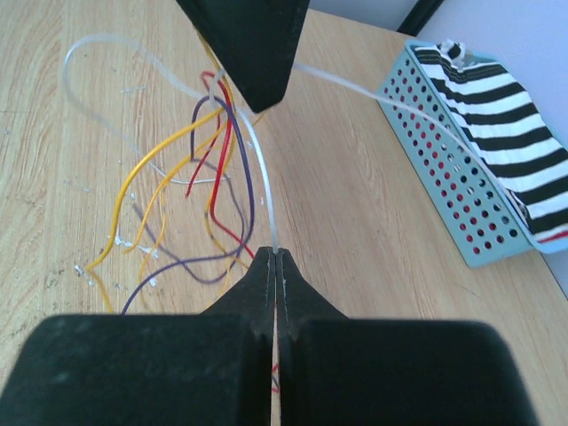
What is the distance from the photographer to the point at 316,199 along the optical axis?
0.36m

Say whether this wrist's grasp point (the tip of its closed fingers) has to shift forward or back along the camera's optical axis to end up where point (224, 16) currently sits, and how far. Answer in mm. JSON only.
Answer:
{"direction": "back", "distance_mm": 42}

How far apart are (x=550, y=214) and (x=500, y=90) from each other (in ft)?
0.63

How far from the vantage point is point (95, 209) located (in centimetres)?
27.1

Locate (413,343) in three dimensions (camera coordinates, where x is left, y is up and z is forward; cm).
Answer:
(-1.2, -1.2, 3.3)

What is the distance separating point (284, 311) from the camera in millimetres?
82

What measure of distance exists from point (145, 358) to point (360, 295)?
312 millimetres

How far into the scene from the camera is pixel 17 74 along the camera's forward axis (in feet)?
0.99

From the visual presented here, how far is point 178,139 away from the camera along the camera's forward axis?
1.091ft

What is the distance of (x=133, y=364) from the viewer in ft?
0.10

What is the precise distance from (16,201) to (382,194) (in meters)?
0.34

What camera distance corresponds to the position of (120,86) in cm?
33.7

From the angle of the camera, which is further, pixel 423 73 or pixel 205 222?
pixel 423 73

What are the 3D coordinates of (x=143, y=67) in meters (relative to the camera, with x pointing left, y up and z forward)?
(0.148, 0.153, 0.360)

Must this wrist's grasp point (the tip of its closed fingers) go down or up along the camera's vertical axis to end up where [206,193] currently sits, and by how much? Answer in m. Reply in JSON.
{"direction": "up", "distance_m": 0.037}

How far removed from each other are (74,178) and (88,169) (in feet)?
0.04

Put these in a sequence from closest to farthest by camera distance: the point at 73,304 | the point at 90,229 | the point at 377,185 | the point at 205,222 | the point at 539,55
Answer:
1. the point at 73,304
2. the point at 90,229
3. the point at 205,222
4. the point at 377,185
5. the point at 539,55

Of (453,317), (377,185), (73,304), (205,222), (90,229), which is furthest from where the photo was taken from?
(377,185)

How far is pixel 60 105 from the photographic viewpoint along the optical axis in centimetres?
30.3

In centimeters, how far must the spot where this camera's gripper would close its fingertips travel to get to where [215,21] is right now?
9.0

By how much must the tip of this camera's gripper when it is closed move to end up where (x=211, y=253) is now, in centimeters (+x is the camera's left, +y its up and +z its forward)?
(5.6, -1.4, 14.1)

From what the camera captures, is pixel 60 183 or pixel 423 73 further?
pixel 423 73

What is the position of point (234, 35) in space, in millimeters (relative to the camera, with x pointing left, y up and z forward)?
(16, 58, 111)

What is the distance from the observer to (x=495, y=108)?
473 mm

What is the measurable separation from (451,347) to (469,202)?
1.304 feet

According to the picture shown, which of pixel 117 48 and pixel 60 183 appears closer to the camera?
pixel 60 183

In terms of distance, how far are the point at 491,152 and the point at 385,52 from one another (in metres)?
0.26
